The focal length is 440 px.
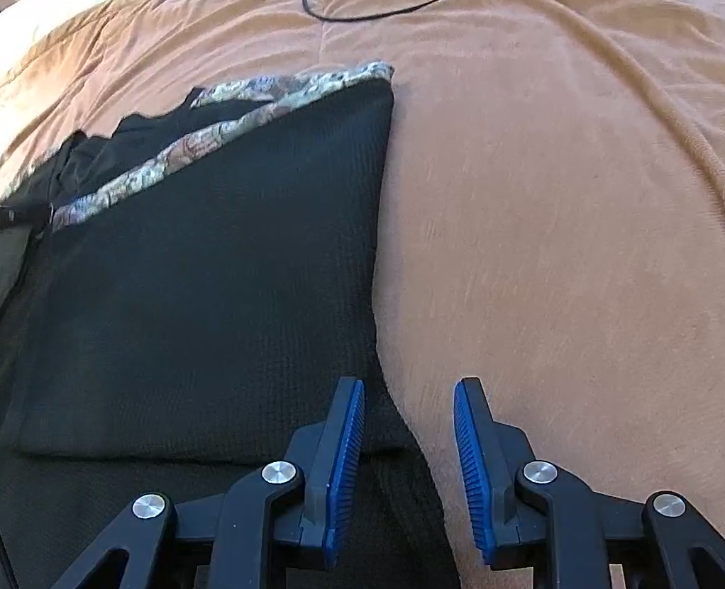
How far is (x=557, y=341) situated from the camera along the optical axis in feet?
0.567

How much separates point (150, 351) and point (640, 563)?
0.226 m

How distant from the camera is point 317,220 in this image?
22.6cm

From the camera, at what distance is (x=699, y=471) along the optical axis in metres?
0.128

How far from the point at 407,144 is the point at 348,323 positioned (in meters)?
0.116

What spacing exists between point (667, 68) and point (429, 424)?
0.293 metres

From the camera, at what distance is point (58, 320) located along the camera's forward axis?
0.260 m

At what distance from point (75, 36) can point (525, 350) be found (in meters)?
0.914

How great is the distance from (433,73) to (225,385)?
23.3cm

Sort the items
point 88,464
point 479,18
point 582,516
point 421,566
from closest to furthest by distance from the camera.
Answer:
point 582,516 → point 421,566 → point 88,464 → point 479,18

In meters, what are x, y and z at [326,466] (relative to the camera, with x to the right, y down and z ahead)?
(-0.008, 0.038, 0.093)

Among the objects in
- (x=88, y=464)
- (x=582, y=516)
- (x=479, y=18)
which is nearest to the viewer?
(x=582, y=516)

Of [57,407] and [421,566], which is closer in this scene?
[421,566]

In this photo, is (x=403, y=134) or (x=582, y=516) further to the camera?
(x=403, y=134)

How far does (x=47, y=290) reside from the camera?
27.8cm

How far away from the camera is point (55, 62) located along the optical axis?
1.987ft

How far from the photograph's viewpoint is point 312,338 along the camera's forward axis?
7.52 inches

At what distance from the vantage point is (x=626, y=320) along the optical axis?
16.9cm

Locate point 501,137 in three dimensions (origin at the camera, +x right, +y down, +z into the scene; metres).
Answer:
(0.077, -0.088, 0.230)

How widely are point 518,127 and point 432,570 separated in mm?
227

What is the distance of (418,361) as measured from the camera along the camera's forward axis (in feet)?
0.594

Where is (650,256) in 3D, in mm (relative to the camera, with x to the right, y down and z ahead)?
(137, -18, 179)

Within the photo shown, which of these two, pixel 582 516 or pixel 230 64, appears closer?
pixel 582 516
